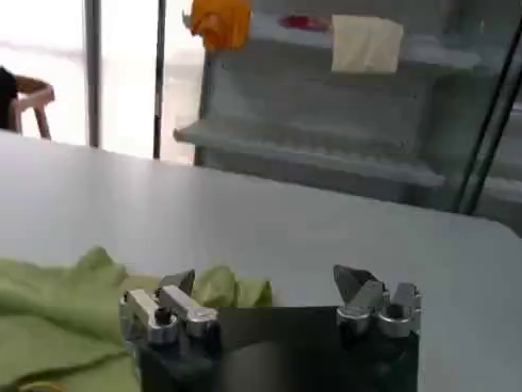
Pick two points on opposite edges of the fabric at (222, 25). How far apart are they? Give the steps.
Real size: about 18.1 cm
Edges: (191, 25), (248, 25)
Apparent size = 248 - 191 = 57 px
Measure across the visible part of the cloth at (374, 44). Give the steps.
Real size: about 18.7 cm
Edges: (334, 43), (400, 45)
Apparent size = sqrt((400 - 334)^2 + (45 - 43)^2) = 66 px
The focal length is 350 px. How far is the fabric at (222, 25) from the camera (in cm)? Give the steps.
Distance from the camera = focal length * real size / apparent size = 350 * 18.1 / 57 = 111.1 cm
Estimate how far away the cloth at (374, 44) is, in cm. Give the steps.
Distance from the camera = focal length * real size / apparent size = 350 * 18.7 / 66 = 99.2 cm
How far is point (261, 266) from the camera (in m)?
0.374
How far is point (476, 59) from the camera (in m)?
1.003
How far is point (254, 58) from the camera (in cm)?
141.7
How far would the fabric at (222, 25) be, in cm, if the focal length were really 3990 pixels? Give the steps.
Distance from the camera = focal length * real size / apparent size = 3990 * 18.1 / 57 = 1267.0 cm
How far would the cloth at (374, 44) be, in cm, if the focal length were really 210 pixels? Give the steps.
Distance from the camera = focal length * real size / apparent size = 210 * 18.7 / 66 = 59.5 cm
